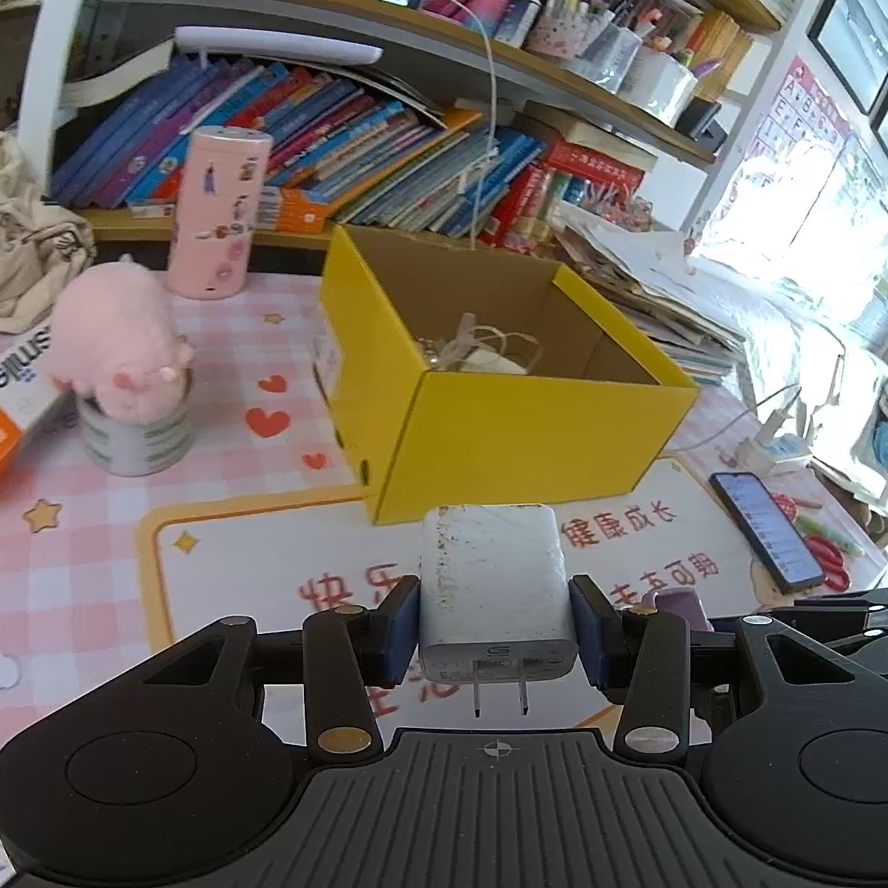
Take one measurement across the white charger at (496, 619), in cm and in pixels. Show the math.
True size ≈ 5.2 cm
Edge pixels: (494, 505), (498, 684)
Size in the image = sqrt((498 - 494)^2 + (684 - 505)^2) = 179 px
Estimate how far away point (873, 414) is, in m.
2.27
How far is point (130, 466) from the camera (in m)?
0.26
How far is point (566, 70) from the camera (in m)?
0.51
